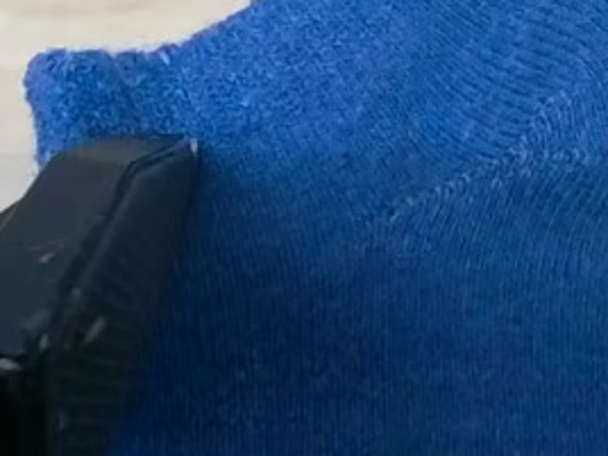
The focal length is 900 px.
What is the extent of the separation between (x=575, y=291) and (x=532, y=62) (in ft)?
0.09

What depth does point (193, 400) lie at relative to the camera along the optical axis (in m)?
0.10

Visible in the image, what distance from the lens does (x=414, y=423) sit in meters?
0.09

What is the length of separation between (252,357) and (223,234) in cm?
1.4

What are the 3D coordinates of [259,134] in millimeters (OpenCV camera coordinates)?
(-5, -11, 104)

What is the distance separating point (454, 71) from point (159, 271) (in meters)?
0.04

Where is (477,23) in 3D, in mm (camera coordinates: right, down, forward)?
(21, -25, 107)

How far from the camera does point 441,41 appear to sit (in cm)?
10.7

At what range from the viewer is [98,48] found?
11.4 cm

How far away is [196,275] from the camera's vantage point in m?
0.10

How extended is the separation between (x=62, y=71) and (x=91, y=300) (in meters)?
0.05

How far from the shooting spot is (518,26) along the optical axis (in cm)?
10.7

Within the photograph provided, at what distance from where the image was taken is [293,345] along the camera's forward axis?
3.79 inches

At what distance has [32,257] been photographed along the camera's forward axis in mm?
72

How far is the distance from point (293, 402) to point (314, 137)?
2.9cm

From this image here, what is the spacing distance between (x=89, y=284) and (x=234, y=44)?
0.05m

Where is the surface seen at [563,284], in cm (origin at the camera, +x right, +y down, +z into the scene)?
(2.9, 0.6, 9.7)

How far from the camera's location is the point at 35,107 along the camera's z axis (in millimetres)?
110
